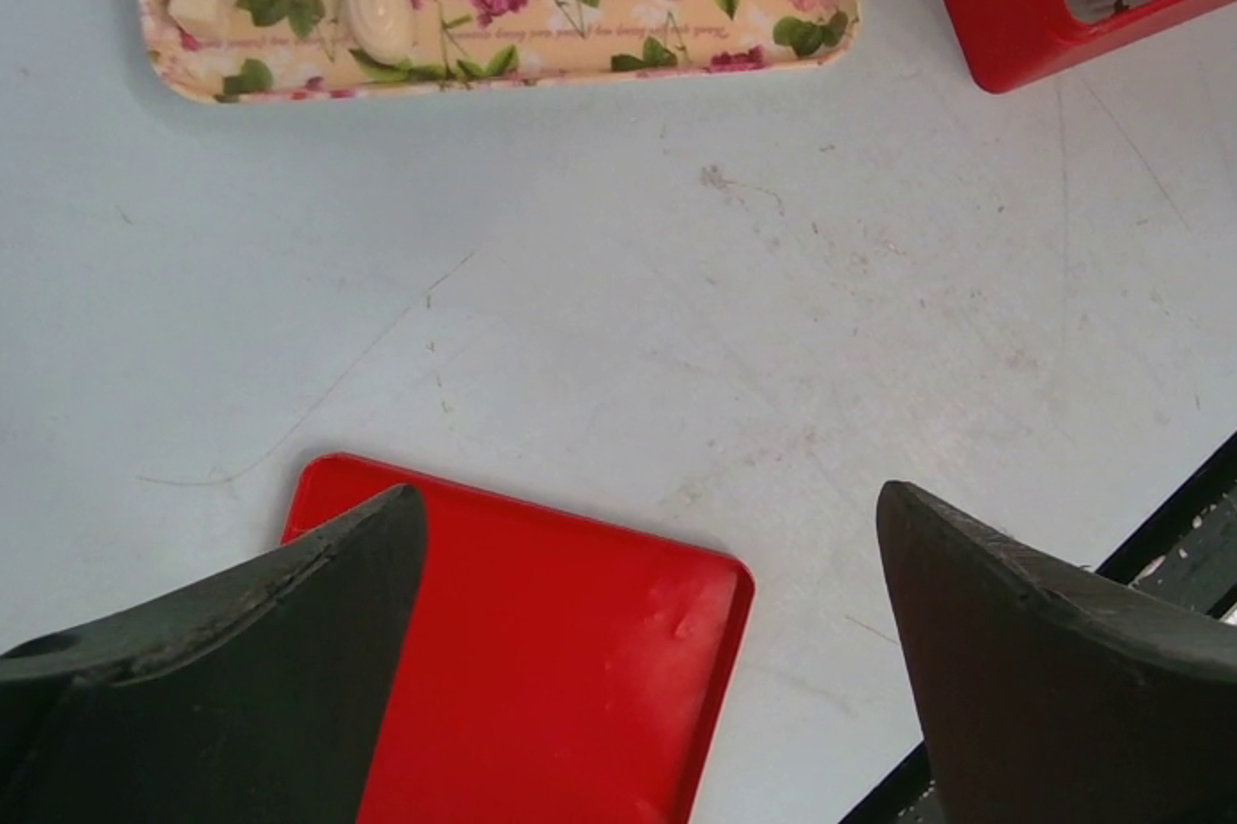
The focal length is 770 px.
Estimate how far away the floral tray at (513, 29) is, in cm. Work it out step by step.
Real size: about 29.2 cm
Opposite edges: (147, 39), (850, 39)
Apparent size = 850 - 147 = 703 px
Depth = focal length * real size / apparent size = 770 * 29.2 / 703 = 32.0 cm
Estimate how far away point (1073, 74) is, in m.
0.370
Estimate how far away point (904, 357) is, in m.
0.362
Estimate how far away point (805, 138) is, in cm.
35.3
